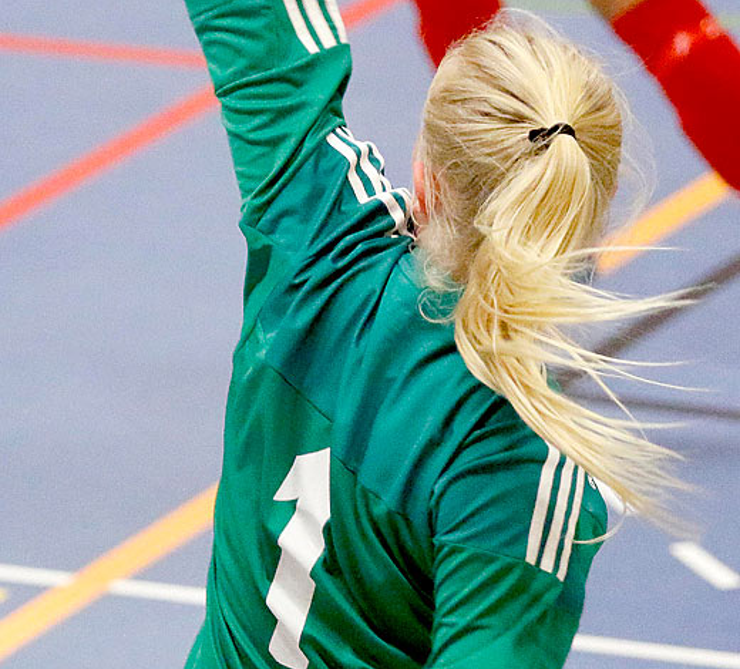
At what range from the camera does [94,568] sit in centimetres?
1078

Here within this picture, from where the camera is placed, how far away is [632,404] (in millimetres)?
11958

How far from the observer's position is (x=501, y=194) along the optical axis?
5.29m

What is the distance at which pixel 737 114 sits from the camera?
1104cm

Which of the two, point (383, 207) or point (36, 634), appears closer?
point (383, 207)

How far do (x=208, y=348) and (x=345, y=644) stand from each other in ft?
22.3

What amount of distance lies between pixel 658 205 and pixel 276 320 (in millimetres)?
7925

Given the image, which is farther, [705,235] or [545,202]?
[705,235]

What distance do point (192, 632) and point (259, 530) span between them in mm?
4607

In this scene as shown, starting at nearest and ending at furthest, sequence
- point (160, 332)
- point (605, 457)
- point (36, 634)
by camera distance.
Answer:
point (605, 457), point (36, 634), point (160, 332)

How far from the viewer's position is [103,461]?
11.5 m

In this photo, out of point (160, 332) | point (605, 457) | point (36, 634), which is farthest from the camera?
point (160, 332)

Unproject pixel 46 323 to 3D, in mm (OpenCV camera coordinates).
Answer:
(-686, -23, 12443)

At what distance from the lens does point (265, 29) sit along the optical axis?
5.88 meters

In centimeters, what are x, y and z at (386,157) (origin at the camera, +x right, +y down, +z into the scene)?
(4, -41, 1365)

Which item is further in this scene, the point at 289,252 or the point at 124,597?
the point at 124,597

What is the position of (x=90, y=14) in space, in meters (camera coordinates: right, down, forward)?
(-0.73, -0.84, 15.38)

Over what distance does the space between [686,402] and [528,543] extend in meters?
6.84

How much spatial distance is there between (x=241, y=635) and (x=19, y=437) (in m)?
5.91

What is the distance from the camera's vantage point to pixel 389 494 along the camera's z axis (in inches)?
212

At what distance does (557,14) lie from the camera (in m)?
15.4

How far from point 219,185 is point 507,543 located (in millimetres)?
8544

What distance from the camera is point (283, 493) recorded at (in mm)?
5623
